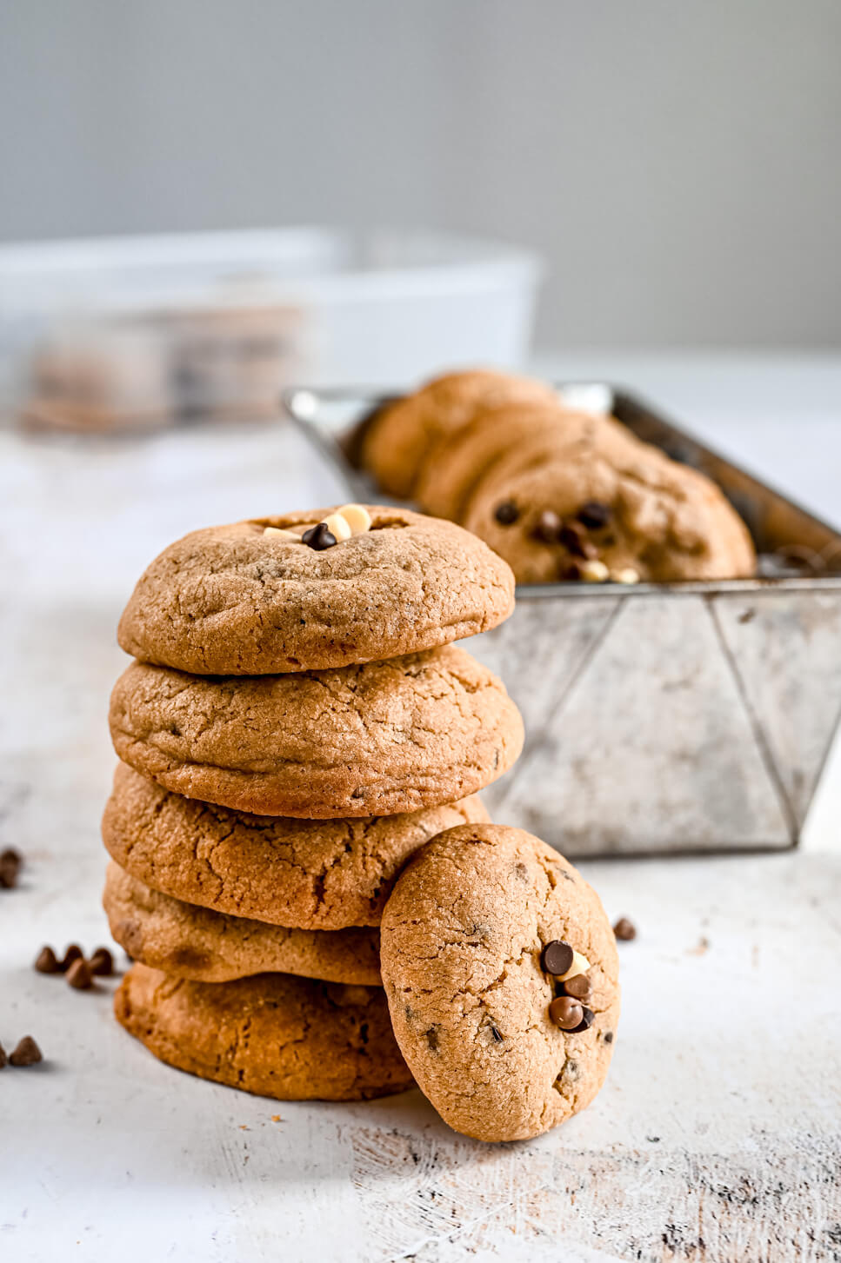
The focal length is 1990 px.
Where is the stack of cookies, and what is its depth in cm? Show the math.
Position in the image: (295, 783)
Opposite edges: (223, 1081), (355, 505)
Size in pixels = sqrt((355 - 223)^2 + (1081 - 505)^2) = 591 px
Actual size: about 10.9 cm
Depth = focal length * actual size / size in pixels = 1990 * 10.9 / 591 = 36.7 cm
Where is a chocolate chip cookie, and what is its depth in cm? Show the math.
Position in the image: (322, 733)
Opposite edges: (114, 736), (519, 733)
Size in pixels = sqrt((519 - 114)^2 + (736 - 733)^2) = 405 px
Actual size: about 7.3 cm
Depth = focal length * actual size / size in pixels = 1990 * 7.3 / 405 = 35.9 cm
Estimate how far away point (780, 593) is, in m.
0.451
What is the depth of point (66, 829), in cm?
48.3
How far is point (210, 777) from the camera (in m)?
0.357
